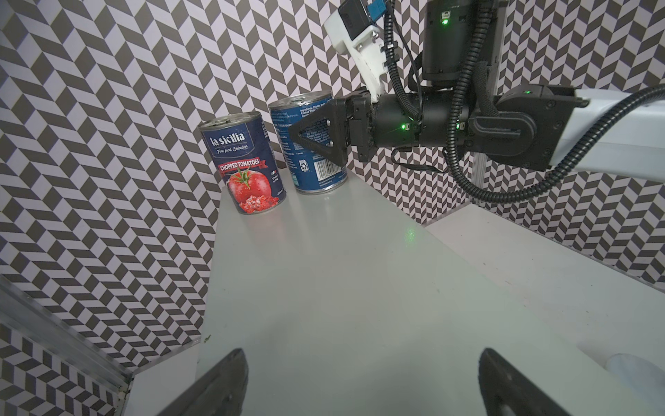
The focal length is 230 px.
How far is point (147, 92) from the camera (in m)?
0.40
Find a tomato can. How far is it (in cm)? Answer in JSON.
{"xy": [234, 135], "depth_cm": 26.6}
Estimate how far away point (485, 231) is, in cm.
77.3
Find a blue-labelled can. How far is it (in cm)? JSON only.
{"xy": [317, 175], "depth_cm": 31.8}
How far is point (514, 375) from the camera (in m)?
0.07
